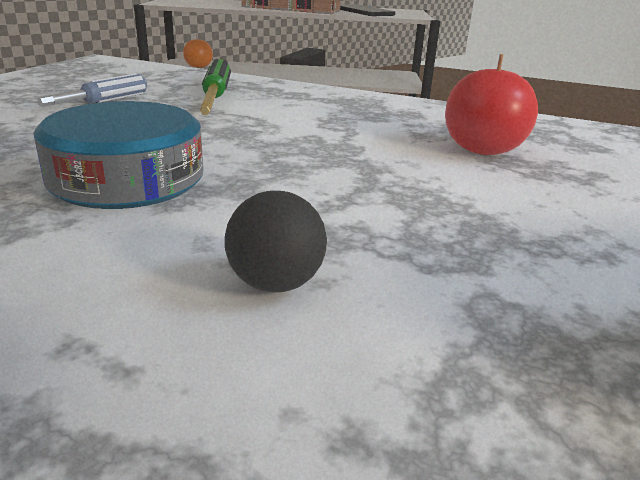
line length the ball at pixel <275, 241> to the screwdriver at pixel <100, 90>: 0.318 m
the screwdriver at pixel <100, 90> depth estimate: 0.440 m
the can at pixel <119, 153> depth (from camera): 0.260 m
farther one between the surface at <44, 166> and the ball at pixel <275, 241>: the surface at <44, 166>
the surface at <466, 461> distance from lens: 0.150 m
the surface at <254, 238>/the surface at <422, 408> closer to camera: the surface at <422, 408>
